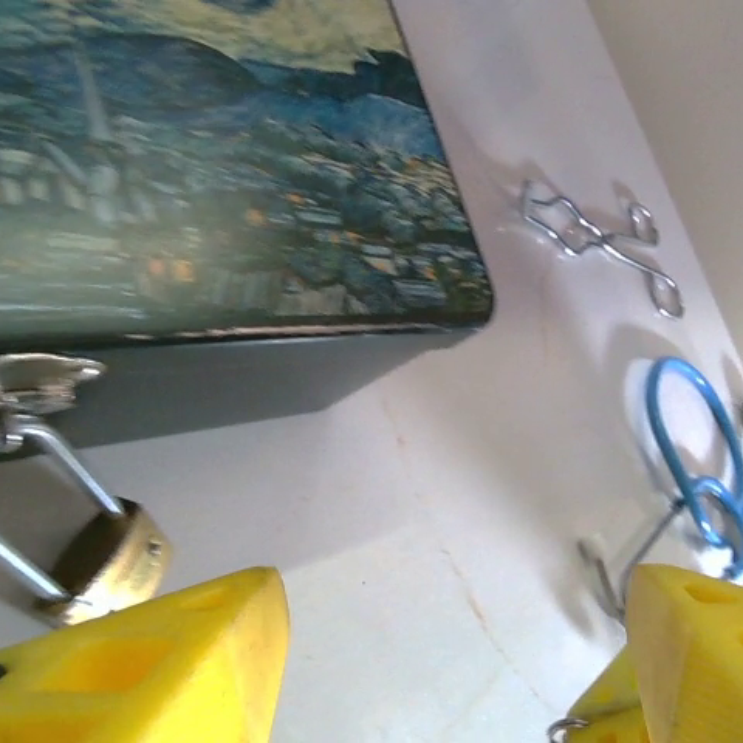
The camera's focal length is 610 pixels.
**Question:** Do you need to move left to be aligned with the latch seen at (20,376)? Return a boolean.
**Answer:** true

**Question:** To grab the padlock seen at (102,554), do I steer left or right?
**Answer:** left

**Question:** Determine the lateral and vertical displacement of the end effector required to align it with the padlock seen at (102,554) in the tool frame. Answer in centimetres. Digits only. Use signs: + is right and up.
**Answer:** [-8.3, -2.9]

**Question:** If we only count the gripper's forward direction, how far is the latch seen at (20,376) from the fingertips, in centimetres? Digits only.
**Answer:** 1.9

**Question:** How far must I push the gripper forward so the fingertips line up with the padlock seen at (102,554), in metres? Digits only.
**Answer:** 0.039

